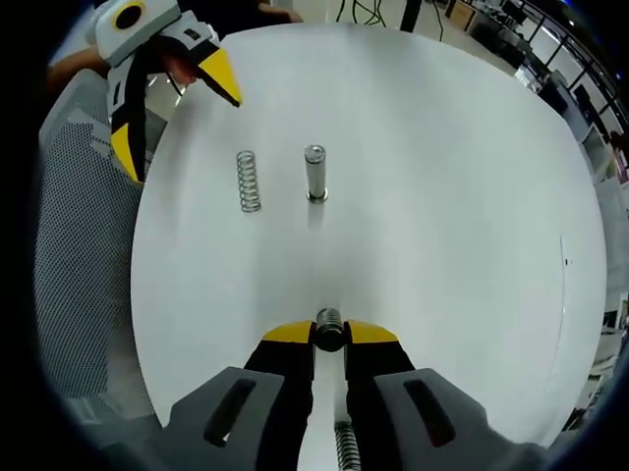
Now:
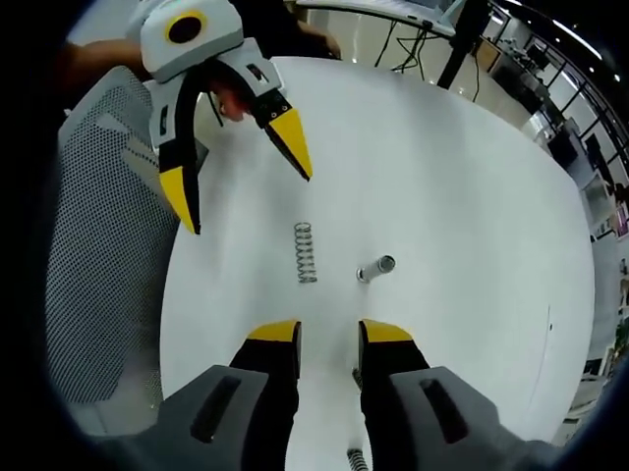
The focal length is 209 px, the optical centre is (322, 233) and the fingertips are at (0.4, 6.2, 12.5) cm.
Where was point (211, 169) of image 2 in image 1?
[173, 139]
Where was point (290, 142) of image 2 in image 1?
[217, 77]
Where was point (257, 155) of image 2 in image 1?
[212, 114]
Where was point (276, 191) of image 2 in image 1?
[226, 137]
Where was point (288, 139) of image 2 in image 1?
[215, 75]
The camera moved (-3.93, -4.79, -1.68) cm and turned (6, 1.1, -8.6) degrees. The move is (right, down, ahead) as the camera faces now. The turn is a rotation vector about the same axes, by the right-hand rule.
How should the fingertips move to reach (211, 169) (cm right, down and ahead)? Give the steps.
Match in image 1: (173, 139)
Lens distortion: too large to triangulate
Depth ≈ 21.1 cm
Right of the camera ≈ -12.9 cm
Down from the camera ≈ -7.5 cm
From the fingertips = (right, down, depth) - fingertips = (-12.9, -7.5, 21.1) - (0.4, 6.2, 12.5) = (-13.3, -13.7, 8.6) cm
Between the fingers? no
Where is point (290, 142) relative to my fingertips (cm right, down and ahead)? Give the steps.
Match in image 1: (217, 77)
Lens distortion: too large to triangulate
Depth ≈ 13.4 cm
Right of the camera ≈ -2.2 cm
Down from the camera ≈ -6.3 cm
From the fingertips = (right, down, depth) - fingertips = (-2.2, -6.3, 13.4) - (0.4, 6.2, 12.5) = (-2.6, -12.5, 0.9) cm
Between the fingers? no
